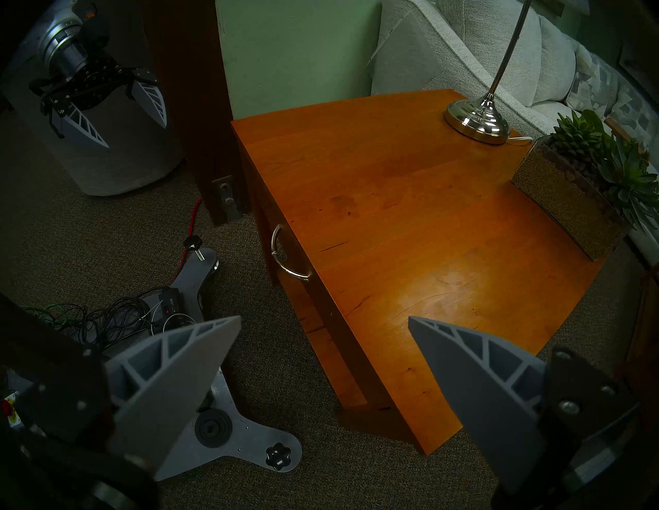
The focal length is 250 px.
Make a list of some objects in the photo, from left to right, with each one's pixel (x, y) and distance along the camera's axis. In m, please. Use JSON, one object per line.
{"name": "white sofa", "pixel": [417, 48], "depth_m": 0.686}
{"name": "silver table lamp", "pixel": [479, 119], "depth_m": 0.462}

